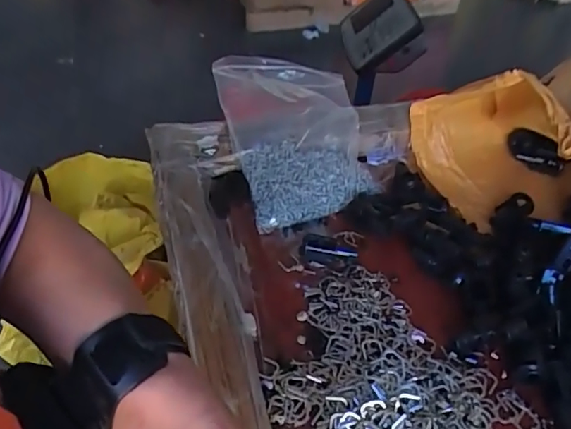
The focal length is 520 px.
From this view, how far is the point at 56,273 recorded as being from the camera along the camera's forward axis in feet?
0.898

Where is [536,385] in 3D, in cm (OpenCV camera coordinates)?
(19.7, 13.4, 40.8)

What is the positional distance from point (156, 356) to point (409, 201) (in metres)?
0.362

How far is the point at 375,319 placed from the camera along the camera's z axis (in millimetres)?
456

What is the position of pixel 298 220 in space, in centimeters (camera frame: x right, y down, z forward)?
(1.4, 0.6, 54.4)

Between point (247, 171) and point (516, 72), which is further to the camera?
point (247, 171)

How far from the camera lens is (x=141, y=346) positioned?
0.245 metres

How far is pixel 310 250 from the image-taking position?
499mm

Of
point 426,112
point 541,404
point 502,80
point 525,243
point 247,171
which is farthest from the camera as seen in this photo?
point 426,112

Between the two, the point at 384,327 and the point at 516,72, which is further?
the point at 516,72

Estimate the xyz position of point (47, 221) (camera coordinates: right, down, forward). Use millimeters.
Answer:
(-136, 4, 297)

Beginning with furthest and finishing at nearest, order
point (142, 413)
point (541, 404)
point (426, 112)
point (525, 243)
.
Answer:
point (426, 112), point (525, 243), point (541, 404), point (142, 413)

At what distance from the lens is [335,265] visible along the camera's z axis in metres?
0.509

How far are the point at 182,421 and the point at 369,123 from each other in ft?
1.620

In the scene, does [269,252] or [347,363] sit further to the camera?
[269,252]

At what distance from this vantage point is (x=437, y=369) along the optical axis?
0.418 m

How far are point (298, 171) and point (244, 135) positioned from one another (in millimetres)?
91

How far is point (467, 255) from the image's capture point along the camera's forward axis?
1.630 feet

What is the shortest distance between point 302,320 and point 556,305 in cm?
21.2

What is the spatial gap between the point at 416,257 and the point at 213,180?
9.50 inches

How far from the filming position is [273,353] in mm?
430

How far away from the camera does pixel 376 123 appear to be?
66.2cm

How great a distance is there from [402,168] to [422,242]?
0.138 meters
